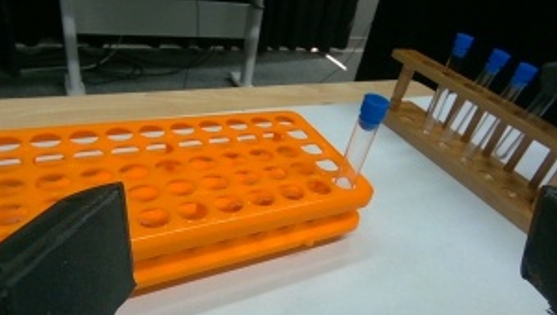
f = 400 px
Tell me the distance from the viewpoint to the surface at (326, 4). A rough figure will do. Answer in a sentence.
The camera sees the surface at (326, 4) at a depth of 2.6 meters.
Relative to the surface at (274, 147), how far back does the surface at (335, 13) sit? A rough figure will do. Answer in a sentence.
Subtracting the depth of the surface at (274, 147) from that of the surface at (335, 13) gives 2.4 meters.
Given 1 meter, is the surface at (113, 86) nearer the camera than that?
no
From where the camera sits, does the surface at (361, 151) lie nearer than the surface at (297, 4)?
yes
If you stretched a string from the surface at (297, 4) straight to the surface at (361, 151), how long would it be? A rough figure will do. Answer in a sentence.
Going straight from the surface at (297, 4) to the surface at (361, 151) covers 2.4 meters.
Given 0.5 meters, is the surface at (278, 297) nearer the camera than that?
yes
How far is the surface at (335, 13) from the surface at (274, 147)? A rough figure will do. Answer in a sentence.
The real-world distance between the surface at (335, 13) and the surface at (274, 147) is approximately 2.6 meters.
